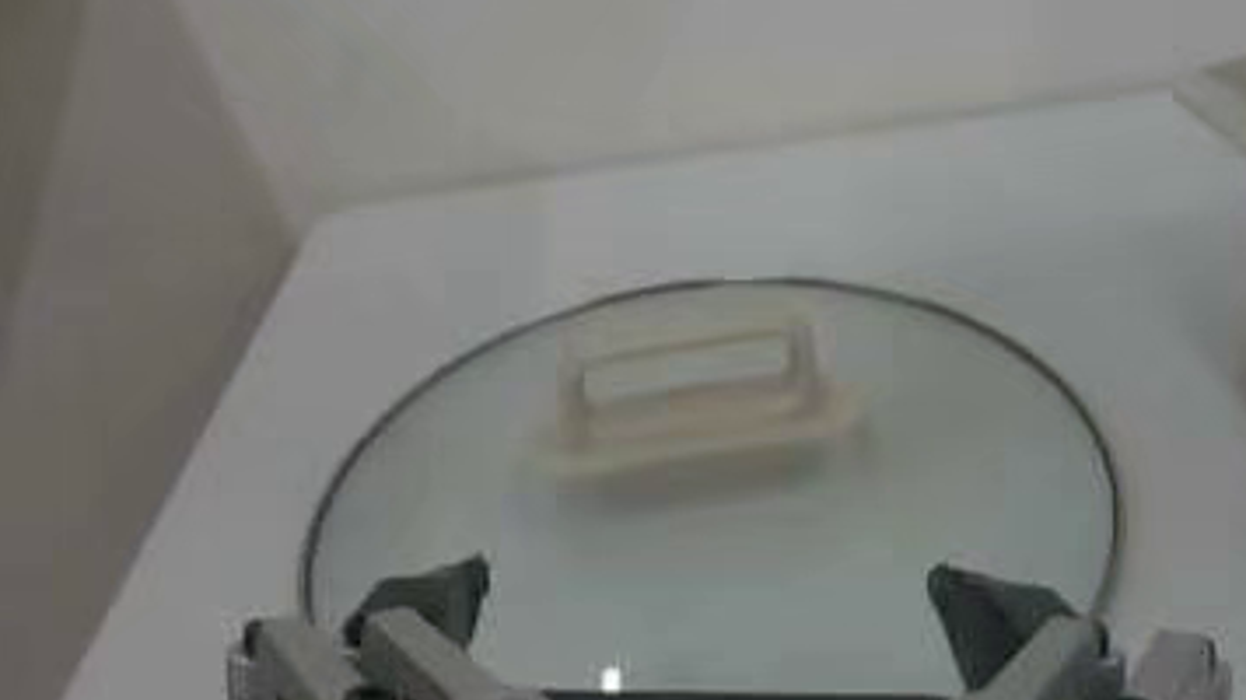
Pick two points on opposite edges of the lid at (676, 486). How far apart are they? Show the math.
Real span: about 28.0 cm
Edge pixels: (330, 486), (1114, 486)
Span in the image = 1114 - 330 = 784 px
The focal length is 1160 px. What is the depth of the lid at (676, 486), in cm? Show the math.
Distance from the camera = focal length * real span / span in the image = 1160 * 28.0 / 784 = 41.4 cm
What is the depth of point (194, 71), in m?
0.637
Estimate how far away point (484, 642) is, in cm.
35.7
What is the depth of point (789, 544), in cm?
38.0
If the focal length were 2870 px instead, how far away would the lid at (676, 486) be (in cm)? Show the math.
Distance from the camera = focal length * real span / span in the image = 2870 * 28.0 / 784 = 102.5 cm
